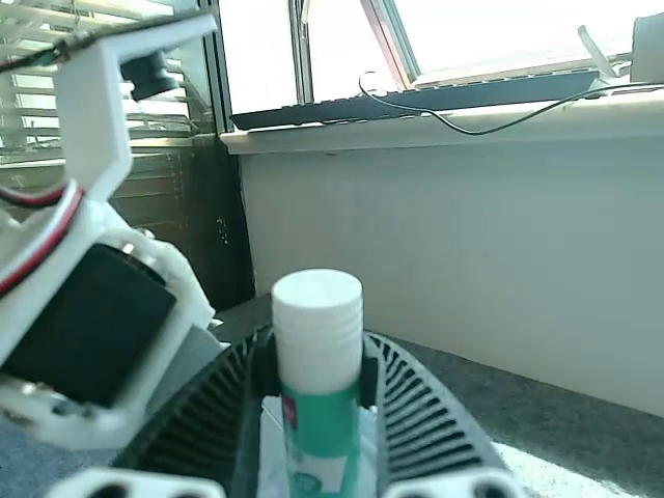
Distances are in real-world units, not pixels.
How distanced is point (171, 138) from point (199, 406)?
2.336 ft

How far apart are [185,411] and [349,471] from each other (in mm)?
54

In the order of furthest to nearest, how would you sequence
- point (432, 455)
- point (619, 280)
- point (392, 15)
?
1. point (392, 15)
2. point (619, 280)
3. point (432, 455)

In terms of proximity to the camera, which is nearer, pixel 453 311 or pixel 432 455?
pixel 432 455

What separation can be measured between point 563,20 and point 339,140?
1.594 feet

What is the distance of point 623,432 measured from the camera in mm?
385

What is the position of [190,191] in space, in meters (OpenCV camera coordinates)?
(-0.247, -0.094, 0.754)

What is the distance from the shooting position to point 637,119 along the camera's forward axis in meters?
0.342

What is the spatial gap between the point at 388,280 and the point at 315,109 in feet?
0.747

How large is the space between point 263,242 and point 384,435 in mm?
695

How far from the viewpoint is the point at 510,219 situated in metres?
0.458

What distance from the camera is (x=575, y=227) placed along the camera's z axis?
1.371 feet

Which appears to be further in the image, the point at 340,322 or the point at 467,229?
the point at 467,229

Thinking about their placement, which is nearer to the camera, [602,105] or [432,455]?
[432,455]

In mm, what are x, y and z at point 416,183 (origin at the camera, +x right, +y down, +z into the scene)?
(82, -75, 526)

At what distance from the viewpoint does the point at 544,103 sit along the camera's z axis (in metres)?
0.389

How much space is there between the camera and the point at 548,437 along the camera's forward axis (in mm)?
389

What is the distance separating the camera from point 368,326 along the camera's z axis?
24.82 inches

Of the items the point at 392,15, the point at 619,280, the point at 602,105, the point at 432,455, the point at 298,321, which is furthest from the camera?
the point at 392,15

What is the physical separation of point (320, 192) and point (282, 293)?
538 mm

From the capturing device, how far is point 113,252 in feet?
0.479

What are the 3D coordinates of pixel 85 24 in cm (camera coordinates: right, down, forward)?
(-35.1, -30.6, 63.6)

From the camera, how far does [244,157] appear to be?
75.1 centimetres
